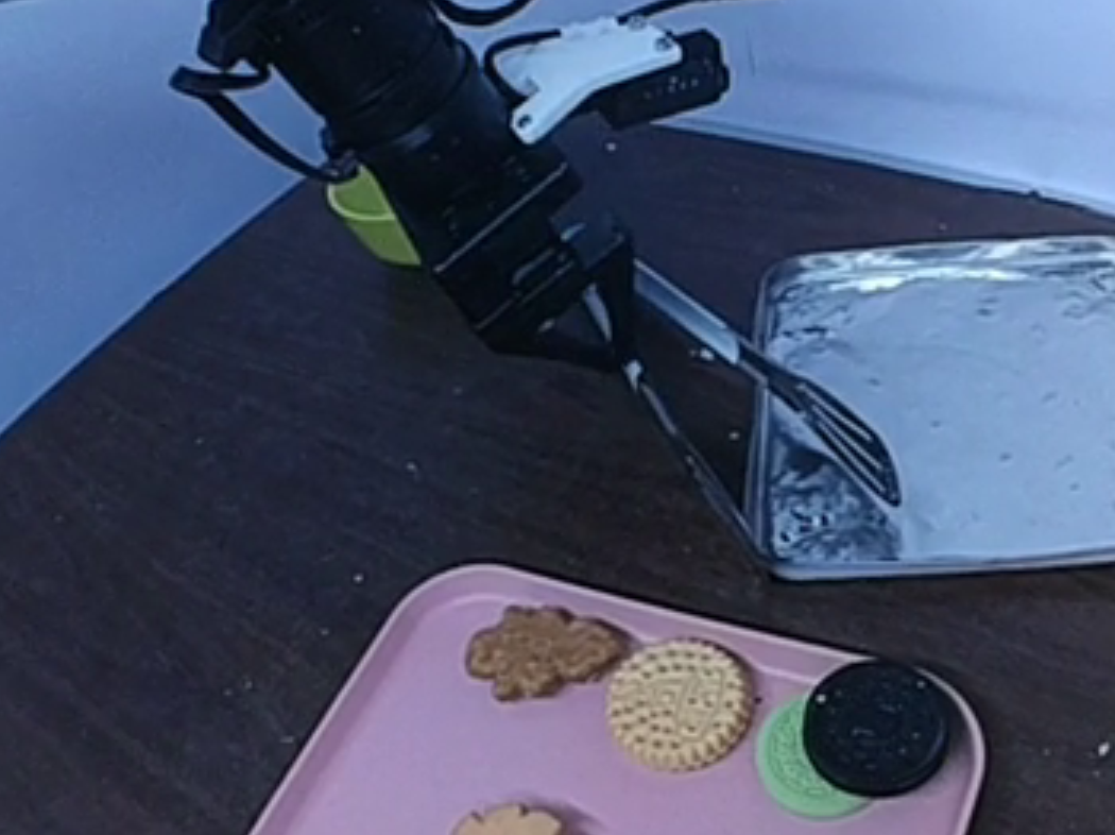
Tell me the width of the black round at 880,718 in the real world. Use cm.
4.5

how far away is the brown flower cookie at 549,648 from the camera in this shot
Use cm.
36.9

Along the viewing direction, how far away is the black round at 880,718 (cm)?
32.0

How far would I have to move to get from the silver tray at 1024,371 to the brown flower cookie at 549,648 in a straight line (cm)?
22.9

